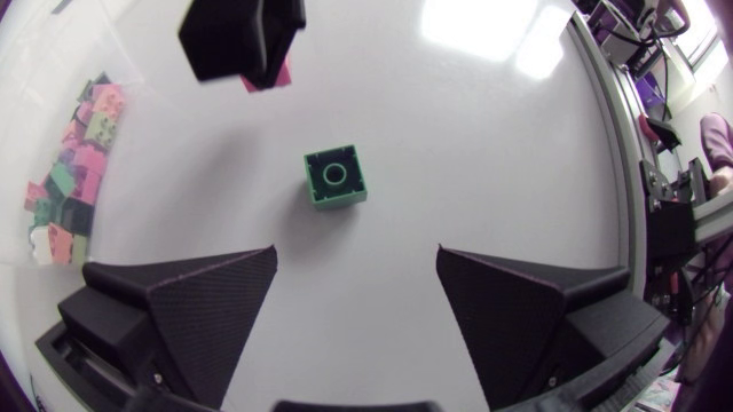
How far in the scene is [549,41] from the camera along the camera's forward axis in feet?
0.763

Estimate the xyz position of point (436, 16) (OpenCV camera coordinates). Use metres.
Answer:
(0.089, -0.187, 0.231)

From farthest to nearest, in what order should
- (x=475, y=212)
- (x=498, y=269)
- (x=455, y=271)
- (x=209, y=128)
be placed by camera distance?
(x=209, y=128)
(x=475, y=212)
(x=455, y=271)
(x=498, y=269)

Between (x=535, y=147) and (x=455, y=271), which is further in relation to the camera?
(x=535, y=147)

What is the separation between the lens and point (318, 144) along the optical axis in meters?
0.179

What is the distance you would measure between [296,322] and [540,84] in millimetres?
304

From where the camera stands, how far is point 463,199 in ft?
0.547

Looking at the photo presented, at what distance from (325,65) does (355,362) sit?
22.4cm

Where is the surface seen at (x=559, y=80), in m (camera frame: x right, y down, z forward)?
(0.231, -0.121, 0.209)

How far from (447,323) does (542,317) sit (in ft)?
0.367

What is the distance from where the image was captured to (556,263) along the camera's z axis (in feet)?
0.492

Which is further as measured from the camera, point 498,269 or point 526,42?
point 526,42

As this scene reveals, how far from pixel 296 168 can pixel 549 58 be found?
312 mm

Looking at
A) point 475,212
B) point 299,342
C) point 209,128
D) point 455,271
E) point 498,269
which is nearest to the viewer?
point 498,269

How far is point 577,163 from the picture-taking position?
177 mm

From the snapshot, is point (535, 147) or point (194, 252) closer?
point (194, 252)

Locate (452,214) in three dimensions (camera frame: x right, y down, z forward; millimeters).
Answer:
(65, 19, 164)

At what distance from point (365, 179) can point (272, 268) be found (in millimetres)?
88

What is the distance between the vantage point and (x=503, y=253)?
0.507ft

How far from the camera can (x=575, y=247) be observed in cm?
15.3

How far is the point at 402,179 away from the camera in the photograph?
6.74 inches

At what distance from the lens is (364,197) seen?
0.502 feet

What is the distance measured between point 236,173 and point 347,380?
0.525 ft
